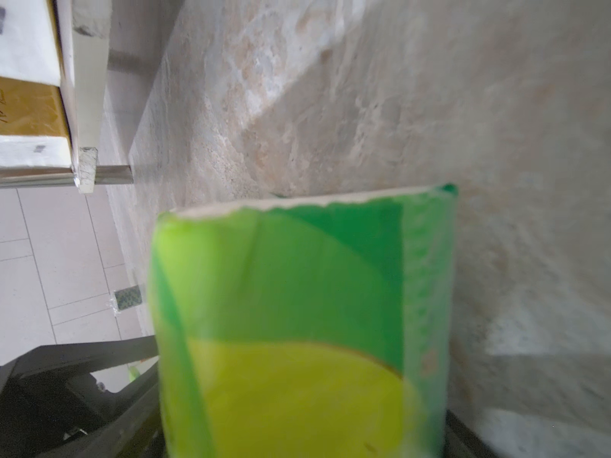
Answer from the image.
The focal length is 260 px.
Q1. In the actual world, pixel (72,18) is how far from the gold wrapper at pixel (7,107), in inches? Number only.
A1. 8.2

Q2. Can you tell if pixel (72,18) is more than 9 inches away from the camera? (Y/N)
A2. N

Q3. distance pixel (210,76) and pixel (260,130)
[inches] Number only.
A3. 2.4

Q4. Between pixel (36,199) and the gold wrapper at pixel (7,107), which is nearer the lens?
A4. gold wrapper at pixel (7,107)

